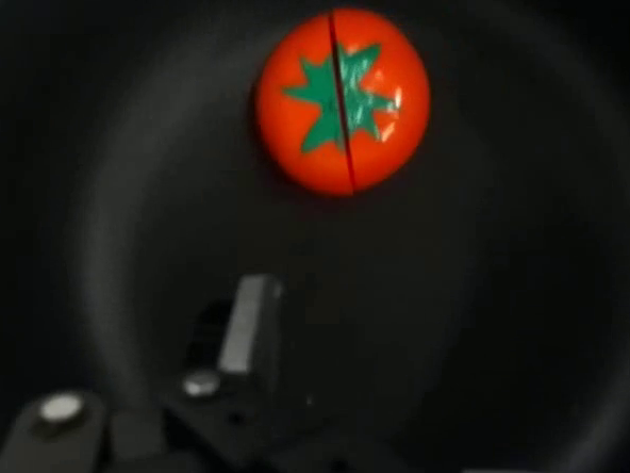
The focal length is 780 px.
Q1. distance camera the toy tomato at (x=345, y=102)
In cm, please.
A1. About 24.8 cm.

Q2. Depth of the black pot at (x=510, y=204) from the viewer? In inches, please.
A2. About 11.3 in.

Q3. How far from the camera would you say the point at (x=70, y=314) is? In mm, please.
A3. About 281 mm.

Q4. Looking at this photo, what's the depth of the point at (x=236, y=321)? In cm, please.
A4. About 13.6 cm.

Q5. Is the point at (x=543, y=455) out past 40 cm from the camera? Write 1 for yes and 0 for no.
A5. 0

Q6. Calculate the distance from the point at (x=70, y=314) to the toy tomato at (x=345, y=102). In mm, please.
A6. About 123 mm.

